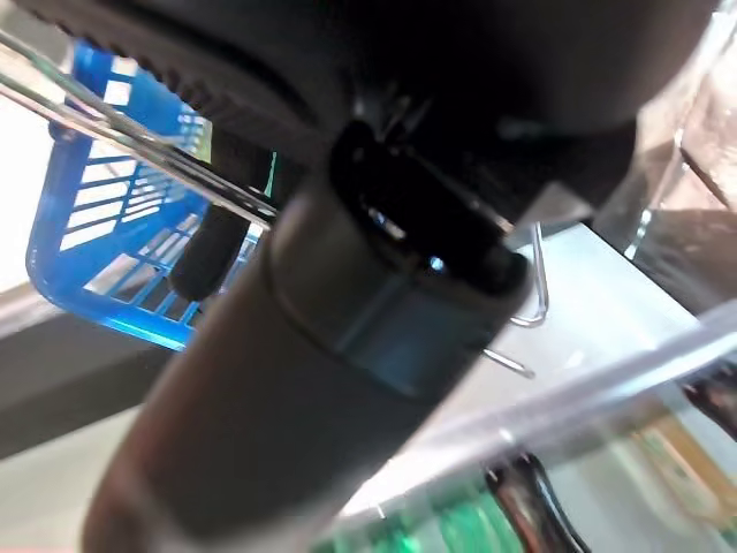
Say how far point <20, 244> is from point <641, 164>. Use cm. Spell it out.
one hundred three centimetres
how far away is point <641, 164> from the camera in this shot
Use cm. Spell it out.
sixty-two centimetres
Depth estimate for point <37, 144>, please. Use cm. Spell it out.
forty-four centimetres
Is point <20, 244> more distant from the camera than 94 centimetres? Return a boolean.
false
